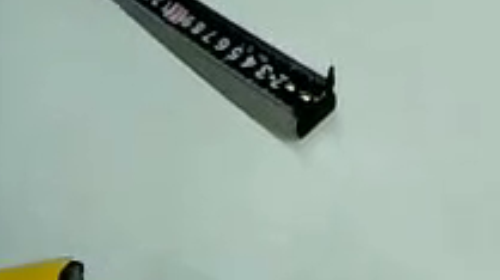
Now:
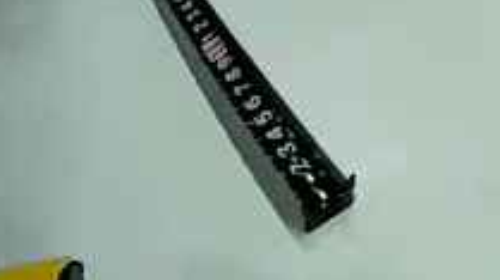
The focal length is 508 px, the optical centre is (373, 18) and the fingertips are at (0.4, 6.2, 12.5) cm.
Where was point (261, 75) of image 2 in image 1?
[227, 20]
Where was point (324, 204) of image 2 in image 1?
[310, 105]
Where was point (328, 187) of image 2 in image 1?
[310, 89]
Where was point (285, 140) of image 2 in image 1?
[260, 64]
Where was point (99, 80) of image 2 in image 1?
[68, 65]
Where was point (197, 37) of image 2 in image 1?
[156, 9]
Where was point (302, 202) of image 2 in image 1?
[290, 106]
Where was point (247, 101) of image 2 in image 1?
[217, 44]
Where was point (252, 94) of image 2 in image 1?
[220, 38]
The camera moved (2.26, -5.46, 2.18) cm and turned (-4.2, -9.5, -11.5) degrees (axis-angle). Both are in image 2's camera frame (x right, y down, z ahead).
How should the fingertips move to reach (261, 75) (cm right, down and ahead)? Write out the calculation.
In image 1: (227, 20)
Lens distortion: small
Corrected for the turn = (227, 20) rotated by (4.2, 9.5, 11.5) degrees = (320, -37)
Parallax in y = -37 - 75 = -112 px
Pixels from centre = -37 - 18 = -55 px
Depth = (focal length · move down - pixels from centre · move ahead) / parallax = (508 · (-5.46) - (-55) · 2.18) / (-112) = (-2773.68 - (-119.9)) / (-112) = -2653.78 / (-112) = 23.7 cm
Right of the camera = (x - centre x) · depth / focal length = (261 - 373) · 23.7 / 508 = -5.2 cm
Down from the camera = (y - centre y) · depth / focal length = (75 - 18) · 23.7 / 508 = 2.7 cm
From the fingertips = (right, down, depth) - fingertips = (-5.2, 2.7, 23.7) - (0.4, 6.2, 12.5) = (-5.6, -3.5, 11.2) cm
If I closed now, would that point be between the fingertips? no
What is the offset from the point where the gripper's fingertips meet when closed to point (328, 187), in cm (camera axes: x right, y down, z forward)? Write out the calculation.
In image 1: (310, 89)
Lens distortion: small
Corrected for the turn = (310, 89) rotated by (4.2, 9.5, 11.5) degrees = (385, 46)
Parallax in y = 46 - 187 = -141 px
Pixels from centre = 46 - 18 = 28 px
Depth = (focal length · move down - pixels from centre · move ahead) / parallax = (508 · (-5.46) - 28 · 2.18) / (-141) = (-2773.68 - 61.04) / (-141) = -2834.72 / (-141) = 20.1 cm
Right of the camera ≈ -1.8 cm
Down from the camera ≈ 7.0 cm
From the fingertips = (right, down, depth) - fingertips = (-1.8, 7.0, 20.1) - (0.4, 6.2, 12.5) = (-2.2, 0.8, 7.6) cm
If I closed now, would that point be between the fingertips? no
